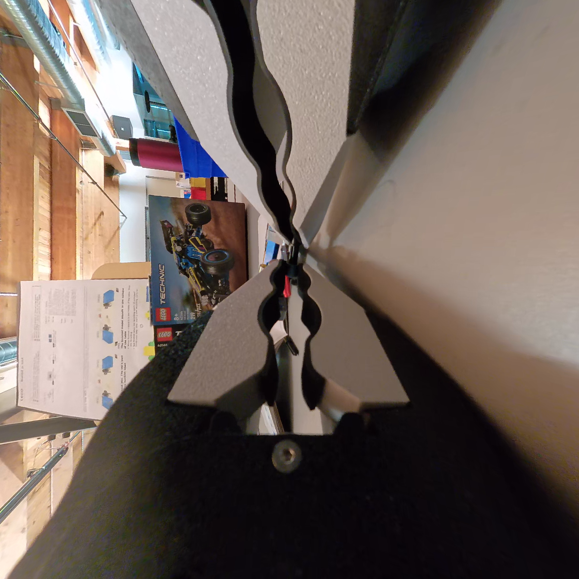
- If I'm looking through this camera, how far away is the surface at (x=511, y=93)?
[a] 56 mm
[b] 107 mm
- a
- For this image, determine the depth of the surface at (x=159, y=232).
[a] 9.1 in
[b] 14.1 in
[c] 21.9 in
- b
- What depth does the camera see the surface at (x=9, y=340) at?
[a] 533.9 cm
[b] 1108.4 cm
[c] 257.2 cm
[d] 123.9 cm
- c
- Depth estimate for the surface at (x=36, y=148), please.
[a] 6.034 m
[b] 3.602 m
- b
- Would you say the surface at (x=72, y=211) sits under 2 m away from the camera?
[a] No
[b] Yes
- a
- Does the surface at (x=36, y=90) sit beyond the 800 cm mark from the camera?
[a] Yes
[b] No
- b
